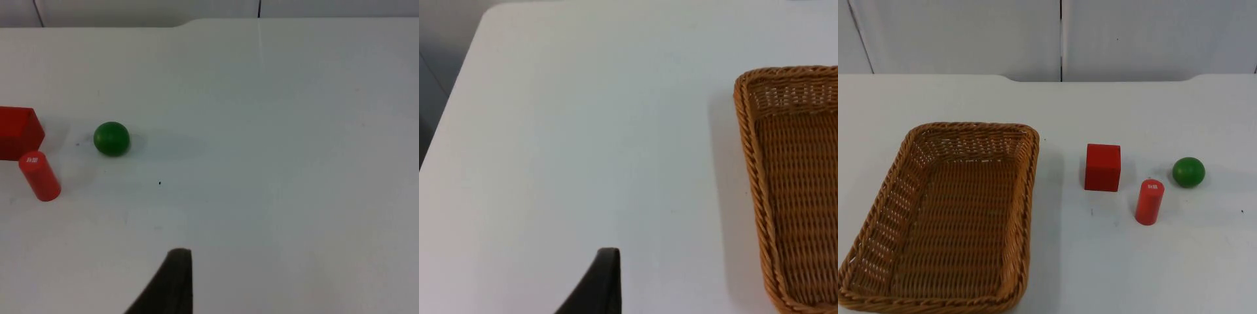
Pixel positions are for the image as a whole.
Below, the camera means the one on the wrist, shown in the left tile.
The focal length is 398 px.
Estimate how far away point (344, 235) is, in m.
0.444
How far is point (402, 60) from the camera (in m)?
0.658
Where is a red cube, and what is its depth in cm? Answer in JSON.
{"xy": [16, 132], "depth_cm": 48.1}
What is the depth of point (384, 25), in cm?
72.7
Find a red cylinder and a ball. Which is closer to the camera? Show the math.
Red cylinder: pixel (39, 176), depth ≈ 44.2 cm
Ball: pixel (111, 138), depth ≈ 49.9 cm
Comparison: 44.2 < 49.9
Closer: red cylinder
